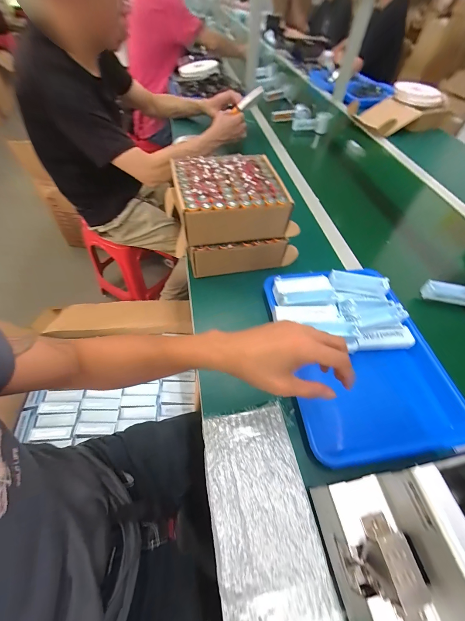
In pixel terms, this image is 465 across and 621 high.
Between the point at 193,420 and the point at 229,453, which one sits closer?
the point at 229,453

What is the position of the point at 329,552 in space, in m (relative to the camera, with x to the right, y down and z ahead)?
(0.111, 0.277, 0.297)

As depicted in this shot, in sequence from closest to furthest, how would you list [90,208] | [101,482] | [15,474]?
[15,474]
[101,482]
[90,208]

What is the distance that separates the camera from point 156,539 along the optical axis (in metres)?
0.44

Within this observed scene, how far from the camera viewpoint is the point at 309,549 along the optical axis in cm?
29.8

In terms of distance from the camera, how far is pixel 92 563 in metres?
0.33

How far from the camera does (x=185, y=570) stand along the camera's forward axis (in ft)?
1.59

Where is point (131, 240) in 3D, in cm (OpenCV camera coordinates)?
(-39.0, -27.0, 100.4)

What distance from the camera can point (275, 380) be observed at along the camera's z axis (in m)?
0.27

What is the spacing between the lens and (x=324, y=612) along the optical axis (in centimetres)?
27.1

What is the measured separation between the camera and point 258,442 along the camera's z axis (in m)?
0.36

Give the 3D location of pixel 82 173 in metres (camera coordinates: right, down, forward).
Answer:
(-0.479, -0.436, 0.824)

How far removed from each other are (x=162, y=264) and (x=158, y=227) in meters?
0.68

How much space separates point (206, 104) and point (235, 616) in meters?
1.25

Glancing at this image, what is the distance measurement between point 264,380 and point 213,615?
0.47m

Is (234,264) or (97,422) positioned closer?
(234,264)

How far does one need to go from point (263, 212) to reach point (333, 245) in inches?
56.15

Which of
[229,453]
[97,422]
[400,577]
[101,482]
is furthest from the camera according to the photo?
[97,422]

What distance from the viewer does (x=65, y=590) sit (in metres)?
0.29

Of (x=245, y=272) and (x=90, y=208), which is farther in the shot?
(x=90, y=208)

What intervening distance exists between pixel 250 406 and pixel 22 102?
3.104ft

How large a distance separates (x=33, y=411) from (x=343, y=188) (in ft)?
7.36

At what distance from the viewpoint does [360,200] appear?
2.05 meters
